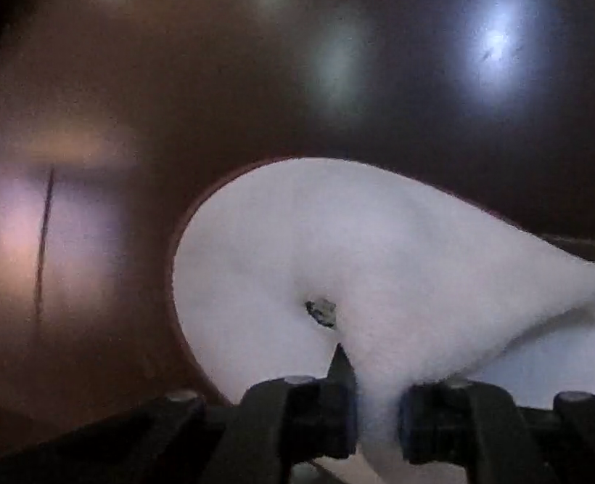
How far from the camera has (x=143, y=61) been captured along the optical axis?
277 millimetres

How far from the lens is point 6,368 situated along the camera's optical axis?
0.298 meters

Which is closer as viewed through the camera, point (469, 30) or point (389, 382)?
point (389, 382)

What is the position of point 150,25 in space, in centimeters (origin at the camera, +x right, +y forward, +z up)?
(-8.4, 27.7, 11.8)

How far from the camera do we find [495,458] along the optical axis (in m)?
0.069

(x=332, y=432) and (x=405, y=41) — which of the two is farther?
(x=405, y=41)

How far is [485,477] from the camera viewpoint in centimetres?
6.6

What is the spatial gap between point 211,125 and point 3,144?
0.470ft

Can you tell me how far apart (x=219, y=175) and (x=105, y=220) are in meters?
0.070

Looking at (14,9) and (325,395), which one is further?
(14,9)

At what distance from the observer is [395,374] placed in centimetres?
11.5

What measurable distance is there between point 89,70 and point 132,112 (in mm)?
42

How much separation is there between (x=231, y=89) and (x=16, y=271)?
167mm

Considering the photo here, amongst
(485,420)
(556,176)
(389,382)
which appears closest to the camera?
(485,420)

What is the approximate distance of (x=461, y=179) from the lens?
24.1 centimetres

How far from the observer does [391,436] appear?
0.114 m

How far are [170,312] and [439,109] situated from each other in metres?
0.166

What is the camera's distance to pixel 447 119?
0.799 ft

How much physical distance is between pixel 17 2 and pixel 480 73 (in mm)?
293

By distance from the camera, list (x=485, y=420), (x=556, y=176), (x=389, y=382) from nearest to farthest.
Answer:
(x=485, y=420) → (x=389, y=382) → (x=556, y=176)

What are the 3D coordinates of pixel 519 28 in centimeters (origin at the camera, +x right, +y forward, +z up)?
(10.6, 23.5, 10.5)

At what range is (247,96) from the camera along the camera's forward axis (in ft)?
0.867

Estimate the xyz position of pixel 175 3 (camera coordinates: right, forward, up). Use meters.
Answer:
(-0.070, 0.274, 0.129)
